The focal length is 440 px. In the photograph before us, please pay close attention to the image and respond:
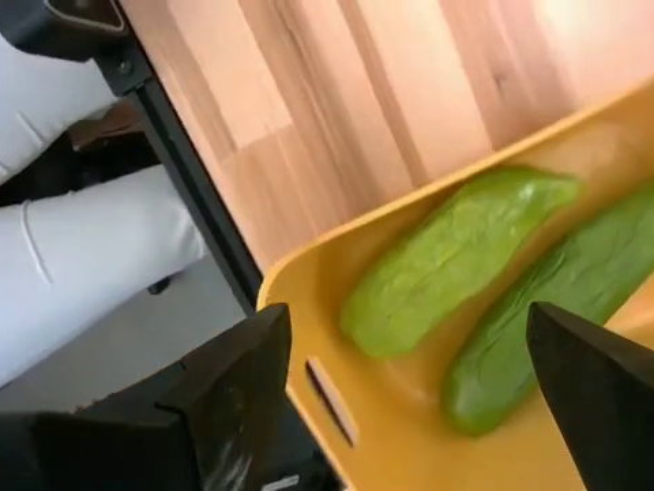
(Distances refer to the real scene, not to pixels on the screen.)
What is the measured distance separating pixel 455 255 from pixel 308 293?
0.07 meters

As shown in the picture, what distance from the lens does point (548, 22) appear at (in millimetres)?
192

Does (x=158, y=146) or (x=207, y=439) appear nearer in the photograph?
(x=207, y=439)

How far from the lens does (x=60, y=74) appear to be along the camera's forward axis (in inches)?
18.85

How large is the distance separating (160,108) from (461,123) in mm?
153

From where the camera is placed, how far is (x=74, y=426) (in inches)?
1.61

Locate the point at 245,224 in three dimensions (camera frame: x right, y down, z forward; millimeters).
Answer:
(-43, -12, 249)

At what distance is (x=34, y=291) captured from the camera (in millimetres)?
515

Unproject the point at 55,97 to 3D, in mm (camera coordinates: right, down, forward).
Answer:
(-284, -156, 495)

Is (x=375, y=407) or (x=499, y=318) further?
(x=375, y=407)

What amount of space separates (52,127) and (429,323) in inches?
19.78

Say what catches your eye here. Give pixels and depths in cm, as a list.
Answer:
- orange-yellow basket (323, 278): 22.5 cm

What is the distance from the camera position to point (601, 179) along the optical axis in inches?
8.03

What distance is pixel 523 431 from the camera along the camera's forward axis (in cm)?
21.1

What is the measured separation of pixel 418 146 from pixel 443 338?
4.13 inches

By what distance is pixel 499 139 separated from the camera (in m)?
0.21

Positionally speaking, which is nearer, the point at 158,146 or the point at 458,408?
the point at 458,408

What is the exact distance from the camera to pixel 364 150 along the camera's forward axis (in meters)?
0.23
